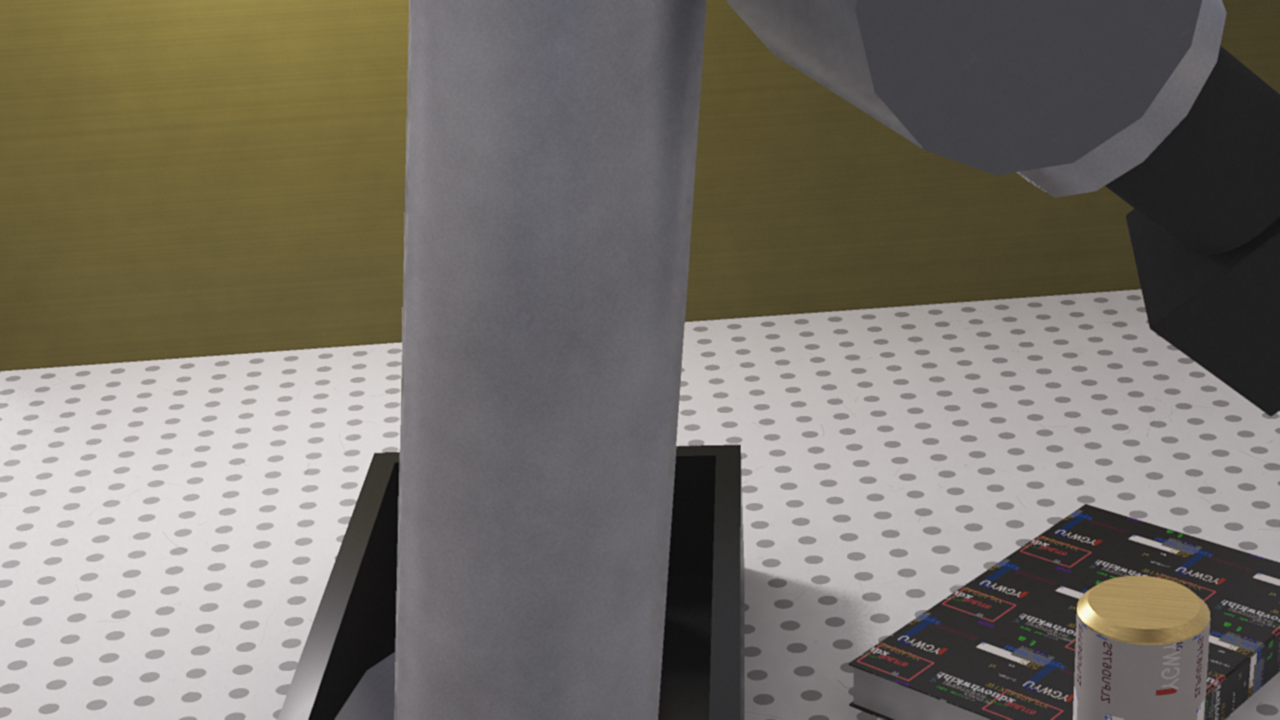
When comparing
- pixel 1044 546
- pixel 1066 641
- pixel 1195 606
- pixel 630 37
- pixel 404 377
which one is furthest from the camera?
pixel 1044 546

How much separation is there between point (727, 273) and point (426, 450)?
0.996 meters

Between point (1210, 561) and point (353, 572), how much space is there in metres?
0.445

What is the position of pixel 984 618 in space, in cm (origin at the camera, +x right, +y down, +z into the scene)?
(17.3, 13.0, 112.8)

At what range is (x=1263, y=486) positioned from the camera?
4.285ft

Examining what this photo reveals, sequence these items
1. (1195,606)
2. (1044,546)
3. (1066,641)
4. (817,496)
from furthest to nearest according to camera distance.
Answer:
(817,496) > (1044,546) > (1066,641) > (1195,606)

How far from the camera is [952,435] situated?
1391 mm

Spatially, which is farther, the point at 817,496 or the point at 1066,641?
the point at 817,496

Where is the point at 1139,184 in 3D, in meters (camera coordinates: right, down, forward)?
(0.142, -0.050, 0.636)

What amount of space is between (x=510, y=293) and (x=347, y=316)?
101.7cm

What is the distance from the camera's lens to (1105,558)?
118.2 cm

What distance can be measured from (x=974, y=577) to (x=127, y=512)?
0.504 m

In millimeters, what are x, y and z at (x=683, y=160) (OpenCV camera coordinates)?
(11, -51, 574)

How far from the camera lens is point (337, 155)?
1.521 meters

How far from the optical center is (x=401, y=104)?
1.511 metres

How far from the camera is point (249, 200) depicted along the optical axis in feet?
5.011

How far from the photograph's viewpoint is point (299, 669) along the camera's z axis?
3.311 feet

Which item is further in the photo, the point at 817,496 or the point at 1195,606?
the point at 817,496

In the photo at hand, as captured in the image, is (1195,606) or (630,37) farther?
(1195,606)

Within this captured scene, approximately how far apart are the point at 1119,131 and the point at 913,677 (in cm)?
53.5

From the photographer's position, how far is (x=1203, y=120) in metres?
0.623

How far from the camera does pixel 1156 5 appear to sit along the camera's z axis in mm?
577

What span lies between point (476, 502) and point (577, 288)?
6.5 centimetres
